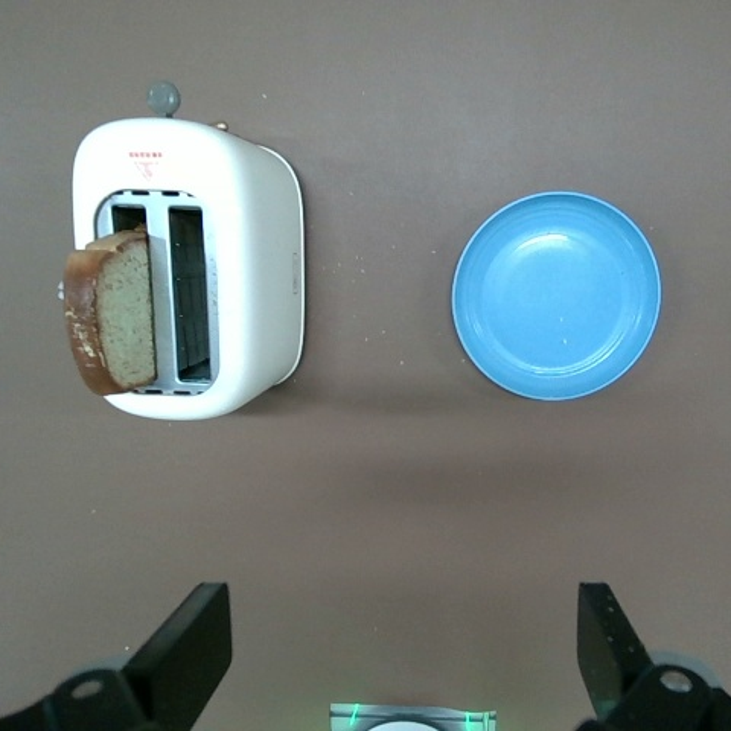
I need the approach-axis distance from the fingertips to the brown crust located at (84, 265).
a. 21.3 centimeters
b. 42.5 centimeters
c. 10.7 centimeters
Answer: a.
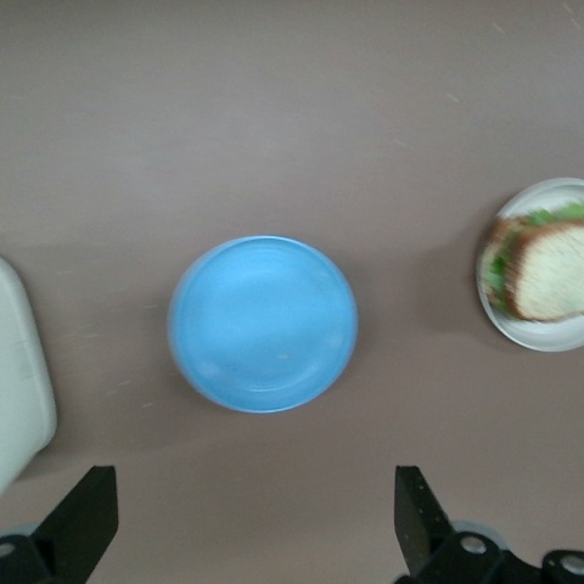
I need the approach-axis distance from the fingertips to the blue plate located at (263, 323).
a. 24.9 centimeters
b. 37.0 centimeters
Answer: b.
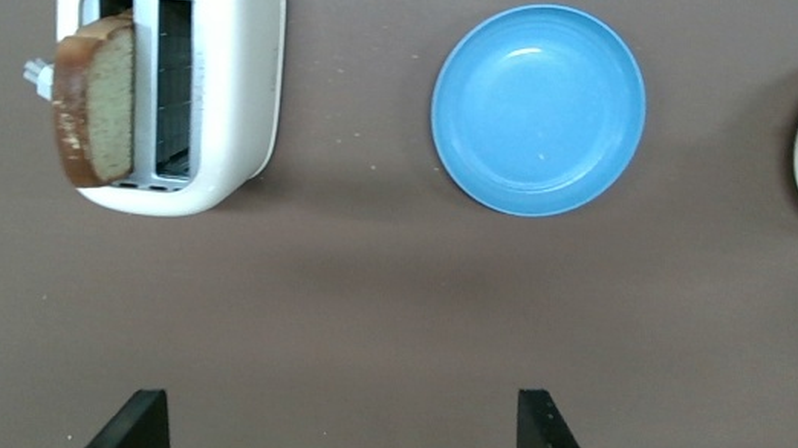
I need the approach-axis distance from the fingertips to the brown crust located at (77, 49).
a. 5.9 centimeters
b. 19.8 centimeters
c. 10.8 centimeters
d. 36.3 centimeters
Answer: b.
